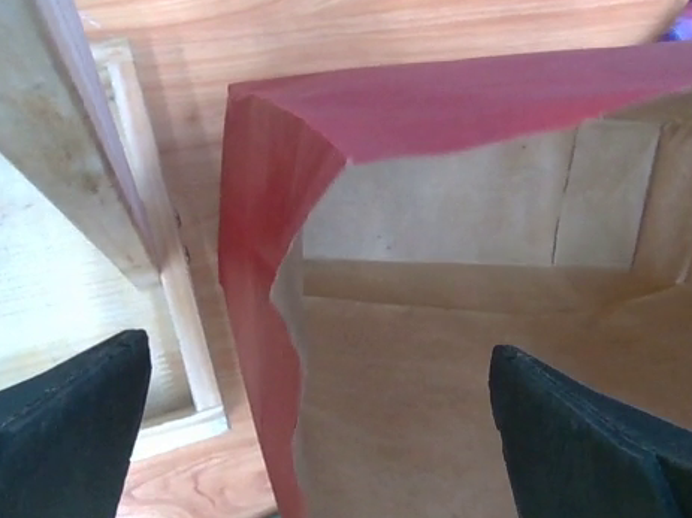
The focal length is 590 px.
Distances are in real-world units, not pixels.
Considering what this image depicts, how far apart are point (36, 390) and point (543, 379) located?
9.5cm

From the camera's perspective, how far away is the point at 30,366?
0.341 meters

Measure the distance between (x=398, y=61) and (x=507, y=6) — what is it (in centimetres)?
10.7

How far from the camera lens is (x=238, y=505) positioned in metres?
0.365

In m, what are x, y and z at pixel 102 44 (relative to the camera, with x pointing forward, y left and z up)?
(0.332, 0.140, 0.124)

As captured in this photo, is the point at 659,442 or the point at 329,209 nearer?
the point at 659,442

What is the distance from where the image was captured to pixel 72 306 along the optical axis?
35.1cm

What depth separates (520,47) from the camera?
46.4cm

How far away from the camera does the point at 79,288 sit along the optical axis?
13.93 inches

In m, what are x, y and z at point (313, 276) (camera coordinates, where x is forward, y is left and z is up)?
(0.381, 0.022, -0.012)

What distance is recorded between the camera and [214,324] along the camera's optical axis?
14.82 inches

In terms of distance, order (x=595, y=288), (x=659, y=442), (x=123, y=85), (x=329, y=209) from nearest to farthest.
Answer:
(x=659, y=442)
(x=123, y=85)
(x=329, y=209)
(x=595, y=288)

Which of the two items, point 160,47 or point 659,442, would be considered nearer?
point 659,442

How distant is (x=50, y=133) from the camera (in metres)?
0.096

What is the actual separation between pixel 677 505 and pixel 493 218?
1.177ft

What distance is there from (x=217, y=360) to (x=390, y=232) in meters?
0.143

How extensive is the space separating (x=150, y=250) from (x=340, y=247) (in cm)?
16.5

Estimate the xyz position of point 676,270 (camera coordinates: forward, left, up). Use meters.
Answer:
(0.421, -0.234, -0.009)

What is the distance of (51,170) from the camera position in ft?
0.369

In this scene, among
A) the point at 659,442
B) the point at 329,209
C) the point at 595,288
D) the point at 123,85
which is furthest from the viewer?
the point at 595,288

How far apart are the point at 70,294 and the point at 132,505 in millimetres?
136

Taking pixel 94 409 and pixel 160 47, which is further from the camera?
pixel 160 47

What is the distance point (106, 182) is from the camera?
0.425 ft
